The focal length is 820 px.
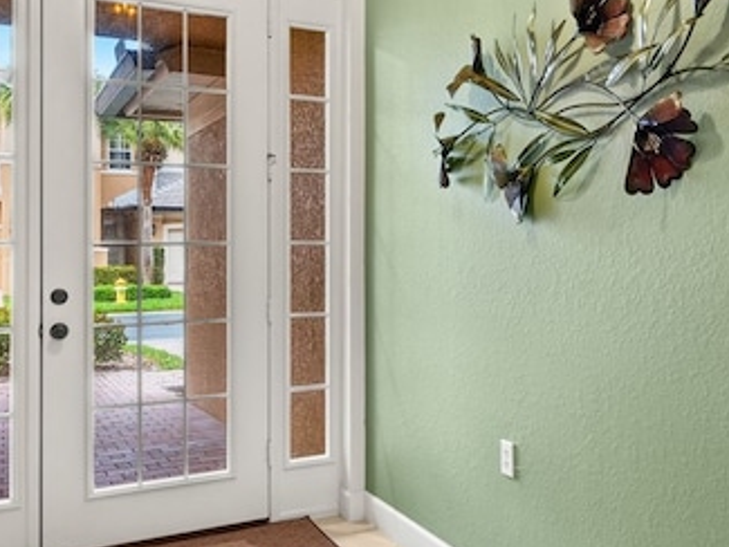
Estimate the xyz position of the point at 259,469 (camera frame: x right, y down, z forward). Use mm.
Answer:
(-420, 801, 3438)

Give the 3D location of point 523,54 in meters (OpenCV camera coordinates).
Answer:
(0.48, -0.66, 2.38)

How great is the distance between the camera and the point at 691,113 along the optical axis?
1.77 m

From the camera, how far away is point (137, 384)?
10.8ft

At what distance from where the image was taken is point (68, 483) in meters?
3.18

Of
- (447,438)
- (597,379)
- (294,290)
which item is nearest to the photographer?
(597,379)

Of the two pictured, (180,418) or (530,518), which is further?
(180,418)

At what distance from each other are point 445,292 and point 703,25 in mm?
1386

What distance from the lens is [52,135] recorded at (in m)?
3.10

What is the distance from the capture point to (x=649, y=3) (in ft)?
6.17

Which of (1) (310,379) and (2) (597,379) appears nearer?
(2) (597,379)

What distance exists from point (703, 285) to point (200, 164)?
84.3 inches

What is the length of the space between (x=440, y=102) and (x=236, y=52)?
3.09 ft

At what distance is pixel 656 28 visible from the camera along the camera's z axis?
1857 millimetres

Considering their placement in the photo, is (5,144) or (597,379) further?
(5,144)

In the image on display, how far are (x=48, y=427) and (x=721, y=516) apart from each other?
7.82ft

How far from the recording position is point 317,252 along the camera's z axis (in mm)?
3514

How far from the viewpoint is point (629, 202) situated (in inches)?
77.9

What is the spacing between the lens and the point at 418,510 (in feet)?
10.1

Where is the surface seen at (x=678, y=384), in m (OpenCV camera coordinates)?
(0.73, 0.26, 1.84)

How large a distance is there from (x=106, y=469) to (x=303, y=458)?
0.77 m

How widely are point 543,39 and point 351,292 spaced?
1.51m

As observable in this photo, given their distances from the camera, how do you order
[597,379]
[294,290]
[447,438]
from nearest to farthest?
1. [597,379]
2. [447,438]
3. [294,290]
